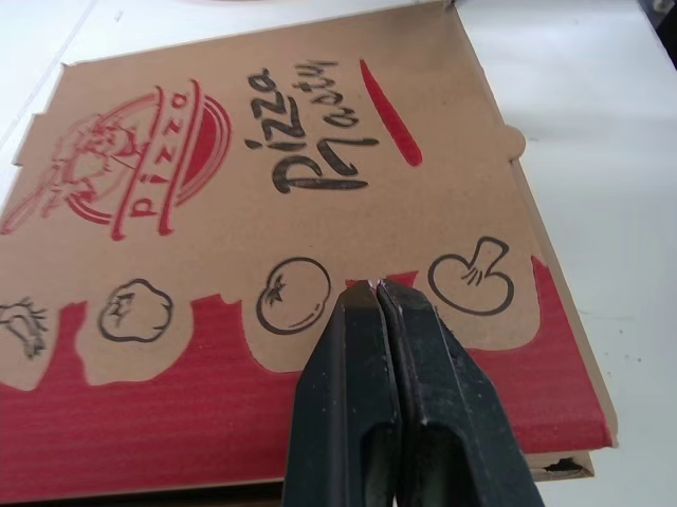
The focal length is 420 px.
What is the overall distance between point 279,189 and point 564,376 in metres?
0.094

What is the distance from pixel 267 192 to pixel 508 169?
0.075 m

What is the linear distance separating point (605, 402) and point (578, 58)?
0.273 m

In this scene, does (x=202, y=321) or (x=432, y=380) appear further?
(x=202, y=321)

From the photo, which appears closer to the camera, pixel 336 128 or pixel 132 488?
pixel 132 488

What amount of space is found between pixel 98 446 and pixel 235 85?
0.134m

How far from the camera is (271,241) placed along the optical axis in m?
0.125

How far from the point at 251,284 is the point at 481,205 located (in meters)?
0.069

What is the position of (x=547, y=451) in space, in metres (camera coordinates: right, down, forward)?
(0.045, 0.043, 0.089)

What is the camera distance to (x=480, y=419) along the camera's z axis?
5.9 cm

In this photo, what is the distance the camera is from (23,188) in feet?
0.509

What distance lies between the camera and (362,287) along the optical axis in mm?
95

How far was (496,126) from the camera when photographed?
0.135 metres

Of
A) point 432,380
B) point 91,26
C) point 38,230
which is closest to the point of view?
point 432,380

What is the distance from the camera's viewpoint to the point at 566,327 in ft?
0.325

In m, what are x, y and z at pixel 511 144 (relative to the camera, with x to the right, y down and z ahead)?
(0.053, -0.034, 0.130)

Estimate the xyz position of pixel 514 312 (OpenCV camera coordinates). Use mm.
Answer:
(43, 14, 103)

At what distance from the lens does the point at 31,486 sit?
10.0 cm

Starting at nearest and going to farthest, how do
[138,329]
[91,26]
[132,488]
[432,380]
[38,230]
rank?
[432,380]
[132,488]
[138,329]
[38,230]
[91,26]

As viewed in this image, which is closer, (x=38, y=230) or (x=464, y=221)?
(x=464, y=221)

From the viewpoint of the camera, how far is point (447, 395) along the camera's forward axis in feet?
0.200

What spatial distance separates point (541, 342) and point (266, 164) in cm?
9.9

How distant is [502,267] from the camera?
0.109 m
